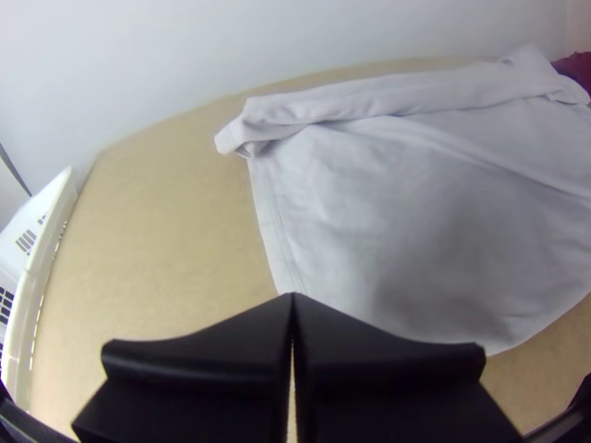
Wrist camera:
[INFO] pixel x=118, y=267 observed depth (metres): 0.22
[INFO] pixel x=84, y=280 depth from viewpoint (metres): 0.22
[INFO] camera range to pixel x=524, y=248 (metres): 0.16
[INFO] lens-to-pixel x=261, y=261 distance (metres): 0.20
